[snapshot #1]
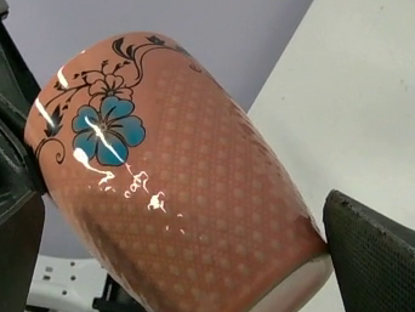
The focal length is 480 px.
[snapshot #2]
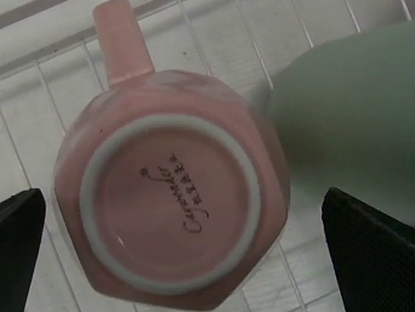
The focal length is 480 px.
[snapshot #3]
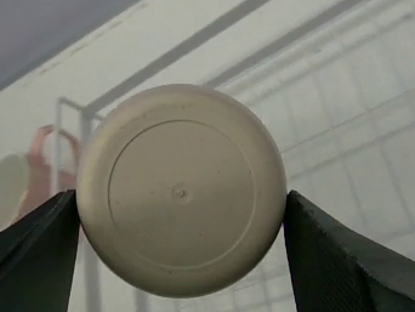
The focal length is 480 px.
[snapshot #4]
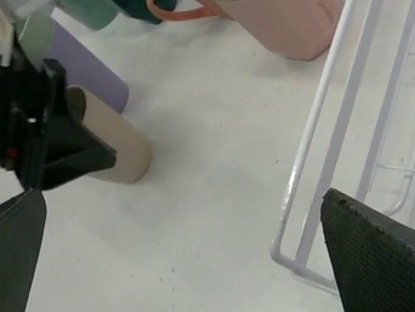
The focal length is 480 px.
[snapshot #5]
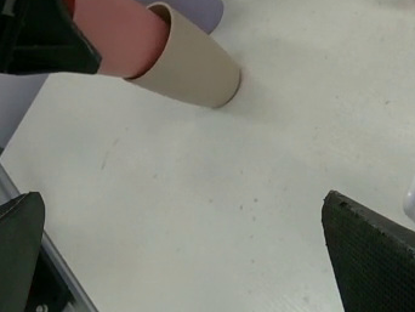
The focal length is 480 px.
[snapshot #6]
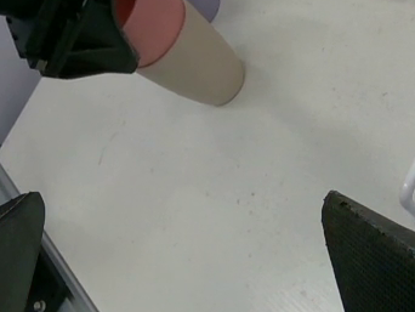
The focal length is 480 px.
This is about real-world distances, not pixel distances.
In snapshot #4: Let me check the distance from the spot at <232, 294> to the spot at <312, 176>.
114 mm

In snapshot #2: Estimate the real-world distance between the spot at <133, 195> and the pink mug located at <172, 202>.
10 mm

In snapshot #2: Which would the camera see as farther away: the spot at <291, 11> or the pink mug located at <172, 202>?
the spot at <291, 11>

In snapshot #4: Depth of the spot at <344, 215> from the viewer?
130 mm

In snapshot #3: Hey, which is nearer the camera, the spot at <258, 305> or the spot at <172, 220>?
the spot at <172, 220>

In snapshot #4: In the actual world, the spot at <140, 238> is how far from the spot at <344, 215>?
364 mm

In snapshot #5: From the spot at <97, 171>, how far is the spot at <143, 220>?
117 mm

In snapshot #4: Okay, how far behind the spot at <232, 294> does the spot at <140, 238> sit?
83 mm

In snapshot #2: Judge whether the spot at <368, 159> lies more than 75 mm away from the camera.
yes

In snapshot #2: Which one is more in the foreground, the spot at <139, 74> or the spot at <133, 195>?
the spot at <133, 195>

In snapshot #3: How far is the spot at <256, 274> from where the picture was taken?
388 mm

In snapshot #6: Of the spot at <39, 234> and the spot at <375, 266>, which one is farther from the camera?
the spot at <39, 234>

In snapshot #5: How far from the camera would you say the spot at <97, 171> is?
584 mm

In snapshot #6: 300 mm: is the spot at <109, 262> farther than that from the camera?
yes

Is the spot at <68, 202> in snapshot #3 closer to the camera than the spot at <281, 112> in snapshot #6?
yes

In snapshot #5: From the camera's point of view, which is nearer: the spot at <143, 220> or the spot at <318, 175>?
the spot at <318, 175>

